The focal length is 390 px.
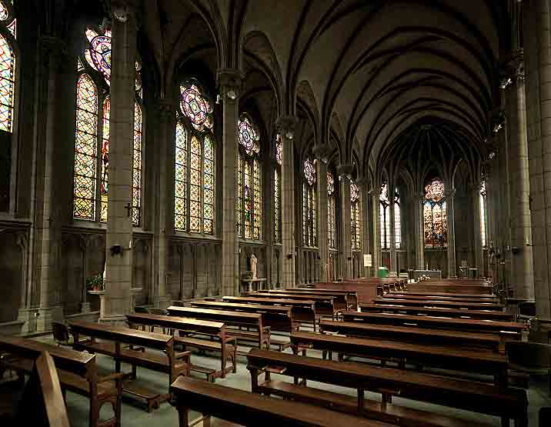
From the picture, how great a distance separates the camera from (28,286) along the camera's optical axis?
37.2 ft

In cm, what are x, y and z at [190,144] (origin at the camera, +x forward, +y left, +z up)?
(1895, 417, 340)

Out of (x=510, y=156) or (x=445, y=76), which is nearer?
(x=510, y=156)

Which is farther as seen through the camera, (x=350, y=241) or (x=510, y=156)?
(x=350, y=241)

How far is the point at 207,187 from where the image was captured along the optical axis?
19.9 m

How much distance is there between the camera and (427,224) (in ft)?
148

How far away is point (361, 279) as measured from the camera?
22.1 metres

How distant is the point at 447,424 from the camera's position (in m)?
3.42

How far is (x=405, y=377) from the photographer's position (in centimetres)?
326

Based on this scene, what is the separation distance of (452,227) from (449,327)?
36.4 metres

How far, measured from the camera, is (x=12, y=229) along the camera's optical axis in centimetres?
1116

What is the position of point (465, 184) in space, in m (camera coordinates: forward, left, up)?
(43.41, -21.33, 3.29)

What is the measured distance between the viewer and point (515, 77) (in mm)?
12883

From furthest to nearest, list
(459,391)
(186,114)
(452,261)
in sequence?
(452,261) > (186,114) > (459,391)

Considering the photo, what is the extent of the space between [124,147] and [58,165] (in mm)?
3952

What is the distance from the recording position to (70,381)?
4.45 metres

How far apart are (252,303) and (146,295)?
7.77m

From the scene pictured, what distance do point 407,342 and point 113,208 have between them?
7248mm

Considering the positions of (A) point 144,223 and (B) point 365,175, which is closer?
(A) point 144,223

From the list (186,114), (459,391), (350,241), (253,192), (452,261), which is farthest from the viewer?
(452,261)

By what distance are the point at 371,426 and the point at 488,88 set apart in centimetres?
2460

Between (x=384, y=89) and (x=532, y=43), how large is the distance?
19.5 m

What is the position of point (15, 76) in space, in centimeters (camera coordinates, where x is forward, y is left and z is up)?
(1173, 792, 416)
